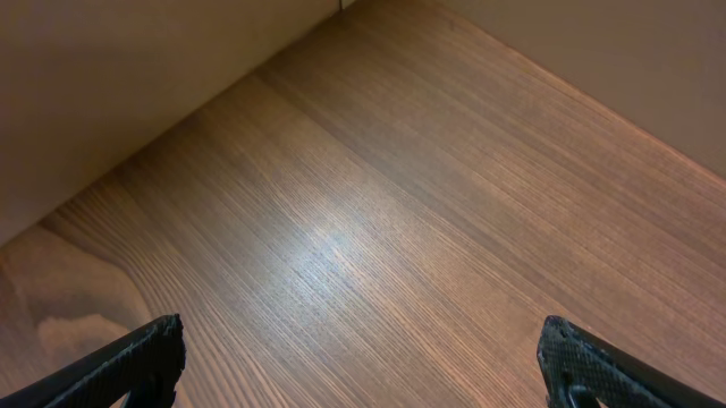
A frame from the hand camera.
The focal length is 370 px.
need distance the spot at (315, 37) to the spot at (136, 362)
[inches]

21.9 inches

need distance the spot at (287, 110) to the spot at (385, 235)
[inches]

8.7 inches

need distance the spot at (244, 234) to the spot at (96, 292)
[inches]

6.8 inches

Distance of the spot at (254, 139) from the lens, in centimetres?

47.7 centimetres

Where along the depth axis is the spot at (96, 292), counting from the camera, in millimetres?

404 millimetres

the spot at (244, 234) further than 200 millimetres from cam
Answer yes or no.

Yes

